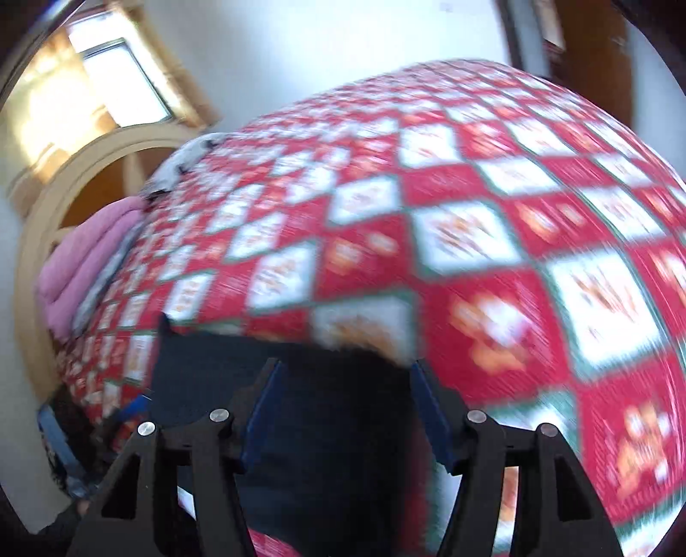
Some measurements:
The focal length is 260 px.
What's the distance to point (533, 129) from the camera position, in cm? About 29.0 cm from the camera.
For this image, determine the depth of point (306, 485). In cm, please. Estimated at 13.2 cm.
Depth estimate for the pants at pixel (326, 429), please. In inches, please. Depth: 6.0 in.
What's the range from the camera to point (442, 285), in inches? That's 7.4 in.
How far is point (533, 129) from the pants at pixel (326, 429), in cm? Somewhere around 50.9 cm.
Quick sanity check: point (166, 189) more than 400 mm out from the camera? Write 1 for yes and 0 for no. 1
